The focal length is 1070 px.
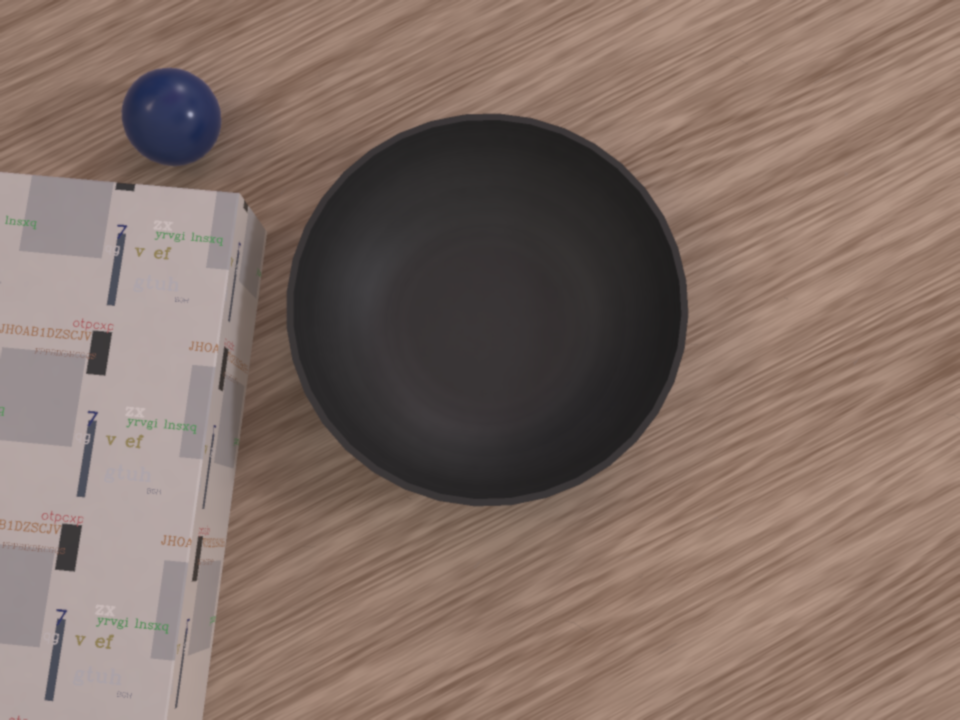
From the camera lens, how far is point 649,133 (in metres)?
0.510

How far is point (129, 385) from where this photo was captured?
0.432m

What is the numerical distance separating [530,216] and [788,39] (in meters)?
0.156

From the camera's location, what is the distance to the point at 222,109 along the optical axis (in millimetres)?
514

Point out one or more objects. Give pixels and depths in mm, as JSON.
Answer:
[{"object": "ball", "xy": [171, 116], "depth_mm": 469}]

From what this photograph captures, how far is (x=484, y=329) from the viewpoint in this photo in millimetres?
490

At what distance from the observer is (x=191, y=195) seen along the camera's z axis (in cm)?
44.6

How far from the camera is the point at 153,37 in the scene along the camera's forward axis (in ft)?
1.707

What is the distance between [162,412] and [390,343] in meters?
0.108

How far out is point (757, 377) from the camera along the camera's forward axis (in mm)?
489

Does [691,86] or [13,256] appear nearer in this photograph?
[13,256]

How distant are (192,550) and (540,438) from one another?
15.4 centimetres

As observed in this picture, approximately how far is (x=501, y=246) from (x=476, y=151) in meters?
0.046

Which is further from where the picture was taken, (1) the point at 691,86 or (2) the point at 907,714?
(1) the point at 691,86

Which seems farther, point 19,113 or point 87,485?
point 19,113

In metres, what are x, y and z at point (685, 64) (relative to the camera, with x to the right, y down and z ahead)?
(0.099, -0.143, 0.516)

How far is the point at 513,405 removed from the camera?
48.4 centimetres

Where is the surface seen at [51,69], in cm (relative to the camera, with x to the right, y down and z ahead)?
(-20.8, -14.1, 51.8)
